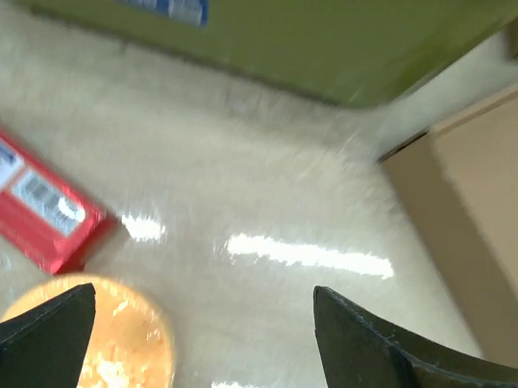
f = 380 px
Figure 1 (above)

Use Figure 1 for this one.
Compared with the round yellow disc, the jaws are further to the right in the image.
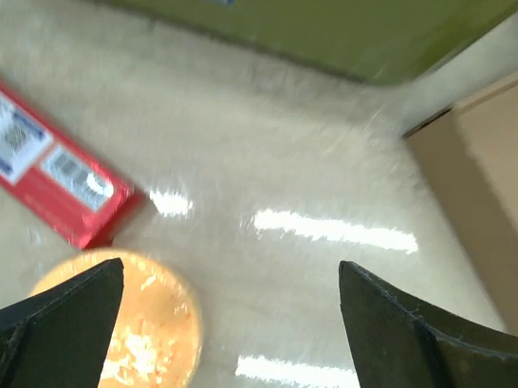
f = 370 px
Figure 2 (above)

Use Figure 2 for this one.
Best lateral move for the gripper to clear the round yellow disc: right.
